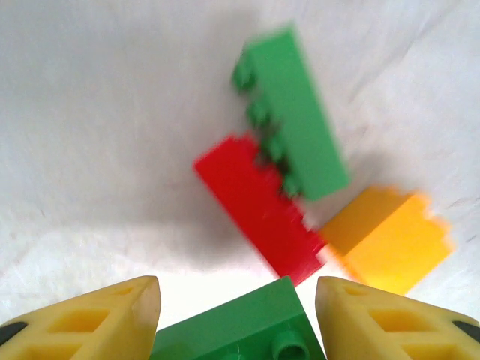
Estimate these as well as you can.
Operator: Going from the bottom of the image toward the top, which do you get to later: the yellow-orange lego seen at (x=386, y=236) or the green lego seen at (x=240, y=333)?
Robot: The yellow-orange lego.
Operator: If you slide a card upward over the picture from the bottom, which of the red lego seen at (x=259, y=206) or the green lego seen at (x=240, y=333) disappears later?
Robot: The red lego.
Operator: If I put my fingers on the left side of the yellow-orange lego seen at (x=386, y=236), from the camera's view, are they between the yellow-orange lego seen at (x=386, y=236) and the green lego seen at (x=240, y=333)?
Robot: Yes.
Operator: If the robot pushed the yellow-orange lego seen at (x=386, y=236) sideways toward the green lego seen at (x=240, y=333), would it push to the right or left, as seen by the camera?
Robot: Left.
